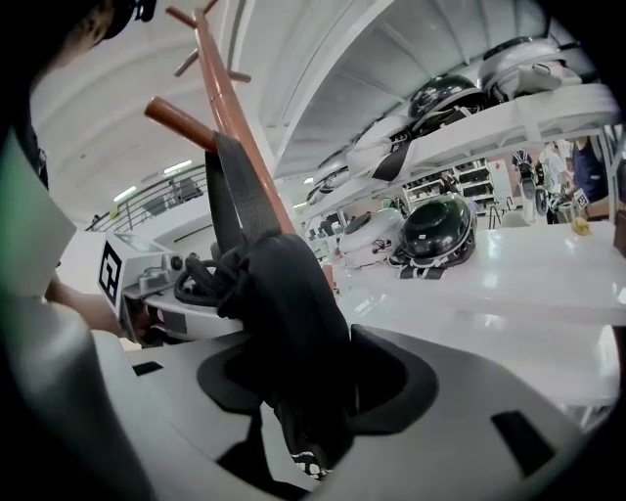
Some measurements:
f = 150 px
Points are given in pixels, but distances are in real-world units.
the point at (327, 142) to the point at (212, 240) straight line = 4164 millimeters.
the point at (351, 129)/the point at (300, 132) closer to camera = The point at (300, 132).
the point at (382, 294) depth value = 551 millimeters.
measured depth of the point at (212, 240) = 3755 millimeters.
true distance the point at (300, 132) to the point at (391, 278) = 873 millimeters.
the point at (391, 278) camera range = 609 millimeters.
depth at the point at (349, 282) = 805 millimeters.
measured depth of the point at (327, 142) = 920 millimeters.
